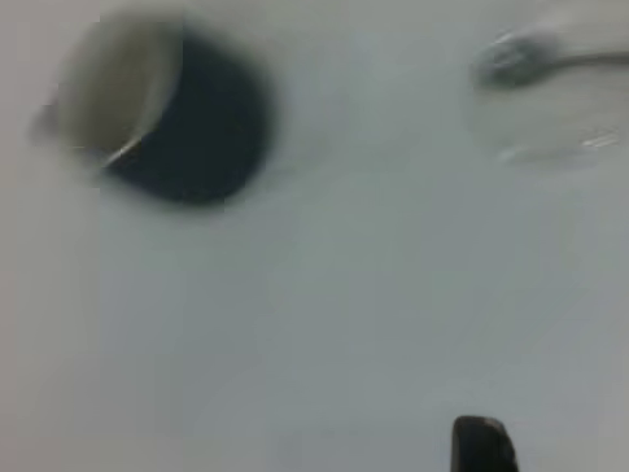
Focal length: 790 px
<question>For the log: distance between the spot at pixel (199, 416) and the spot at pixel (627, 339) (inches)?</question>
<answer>9.3 in</answer>
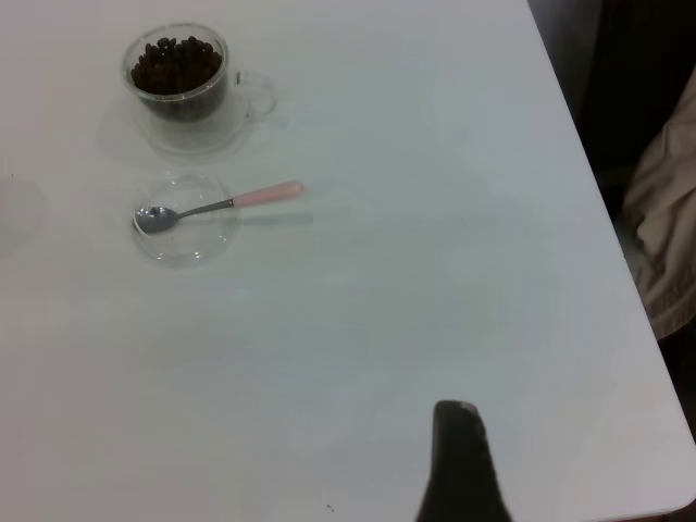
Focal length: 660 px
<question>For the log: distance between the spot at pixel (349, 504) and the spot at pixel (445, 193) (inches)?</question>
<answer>10.3 in</answer>
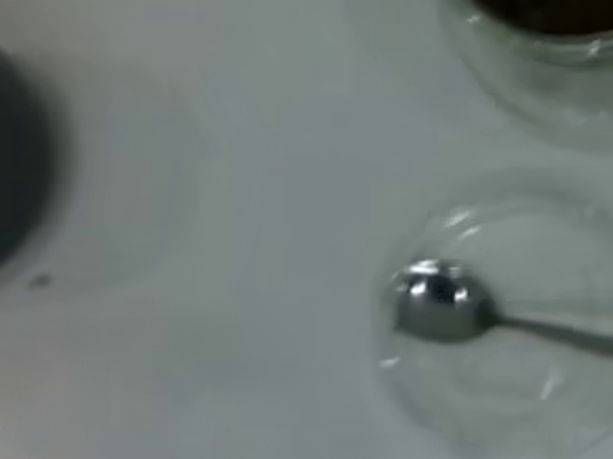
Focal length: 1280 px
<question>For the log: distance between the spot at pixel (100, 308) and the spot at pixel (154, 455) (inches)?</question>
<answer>2.2 in</answer>
